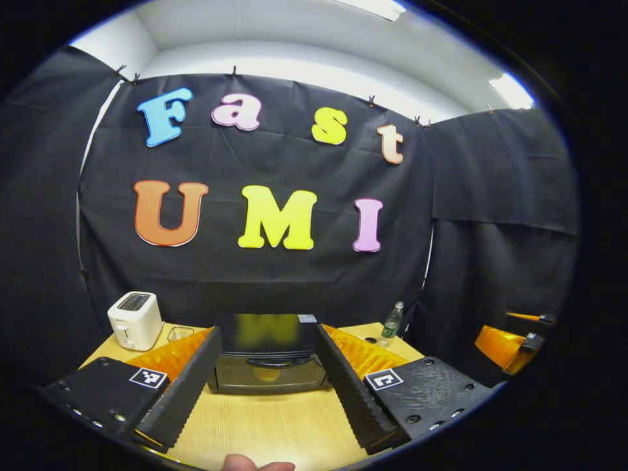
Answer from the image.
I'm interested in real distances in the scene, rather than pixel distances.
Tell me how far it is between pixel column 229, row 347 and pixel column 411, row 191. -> Approximately 1162 millimeters.
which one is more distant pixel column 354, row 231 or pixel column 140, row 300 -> Pixel column 354, row 231.
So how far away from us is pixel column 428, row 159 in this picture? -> Approximately 1113 millimeters.
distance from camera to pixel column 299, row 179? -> Approximately 907 millimeters.
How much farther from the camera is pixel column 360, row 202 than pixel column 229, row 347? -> Approximately 638 millimeters.
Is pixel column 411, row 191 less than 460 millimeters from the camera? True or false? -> False.
